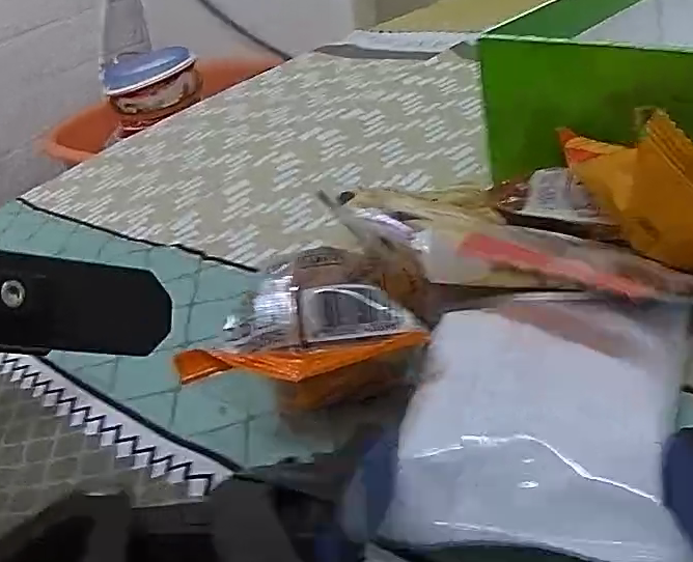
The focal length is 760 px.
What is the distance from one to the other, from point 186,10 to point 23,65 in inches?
10.09

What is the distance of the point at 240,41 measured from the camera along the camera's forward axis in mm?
928

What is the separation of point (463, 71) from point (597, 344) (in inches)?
13.67

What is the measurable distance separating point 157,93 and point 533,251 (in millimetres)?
676

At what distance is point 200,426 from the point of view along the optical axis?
0.231m

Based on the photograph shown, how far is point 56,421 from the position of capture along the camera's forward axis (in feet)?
0.815

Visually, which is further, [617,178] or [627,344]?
[617,178]

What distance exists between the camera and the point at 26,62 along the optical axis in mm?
1002

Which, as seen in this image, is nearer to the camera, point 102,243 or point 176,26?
point 102,243

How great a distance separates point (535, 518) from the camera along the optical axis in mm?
151

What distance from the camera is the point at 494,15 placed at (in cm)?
63.4

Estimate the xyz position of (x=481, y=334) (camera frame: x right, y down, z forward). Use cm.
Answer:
(3.3, 1.3, 18.9)

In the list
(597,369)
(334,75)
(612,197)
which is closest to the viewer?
(597,369)

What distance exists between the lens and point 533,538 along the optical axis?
15.0cm

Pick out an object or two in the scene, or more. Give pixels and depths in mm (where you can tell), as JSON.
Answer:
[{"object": "patterned cloth", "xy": [168, 159], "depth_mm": 453}, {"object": "clear pack", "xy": [324, 319]}, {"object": "white pouch", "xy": [542, 439], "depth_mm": 159}]

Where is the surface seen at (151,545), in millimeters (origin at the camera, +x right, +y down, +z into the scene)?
(-25, 32, 89)

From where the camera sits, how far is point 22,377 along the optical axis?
0.276m

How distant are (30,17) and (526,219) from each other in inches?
37.79
